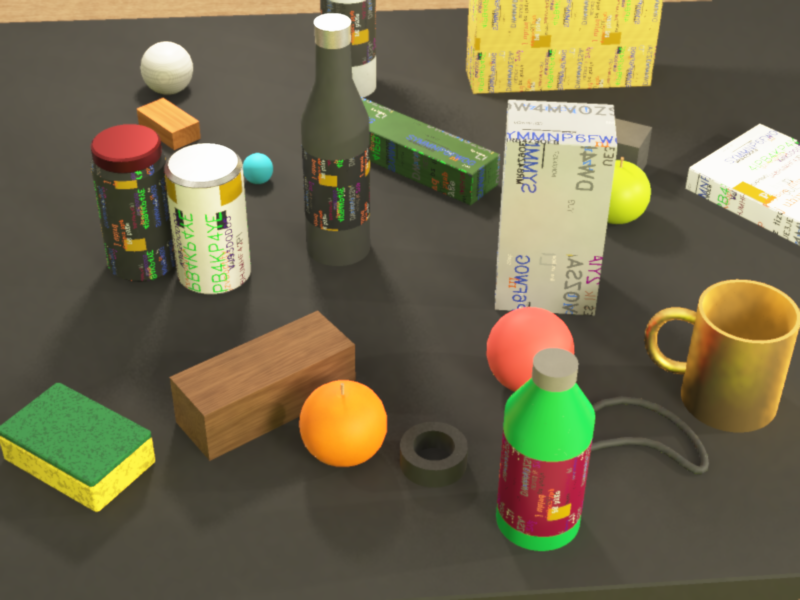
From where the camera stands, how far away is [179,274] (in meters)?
1.143

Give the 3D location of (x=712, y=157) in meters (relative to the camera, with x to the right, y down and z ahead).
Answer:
(0.314, -0.143, 1.283)

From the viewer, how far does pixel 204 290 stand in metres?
1.134

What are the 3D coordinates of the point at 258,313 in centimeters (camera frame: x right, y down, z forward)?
(-12.4, 1.2, 112.2)

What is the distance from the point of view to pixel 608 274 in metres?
1.170

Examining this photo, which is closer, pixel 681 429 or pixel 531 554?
pixel 531 554

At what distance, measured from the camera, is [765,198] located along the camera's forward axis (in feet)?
4.023

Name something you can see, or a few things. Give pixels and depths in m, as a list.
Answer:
- sponge (77,446): 0.948 m

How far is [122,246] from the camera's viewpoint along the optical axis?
1.125 meters

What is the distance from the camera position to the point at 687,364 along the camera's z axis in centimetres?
102.3

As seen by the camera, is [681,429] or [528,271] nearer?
[681,429]

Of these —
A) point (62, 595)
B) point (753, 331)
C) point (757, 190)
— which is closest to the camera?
point (62, 595)

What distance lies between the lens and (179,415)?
3.286 ft

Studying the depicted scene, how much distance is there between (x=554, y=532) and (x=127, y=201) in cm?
46.4

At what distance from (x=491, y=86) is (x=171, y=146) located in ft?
1.184

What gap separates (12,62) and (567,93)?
25.12 inches

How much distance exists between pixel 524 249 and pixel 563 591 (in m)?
0.314

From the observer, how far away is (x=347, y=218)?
1.145 m
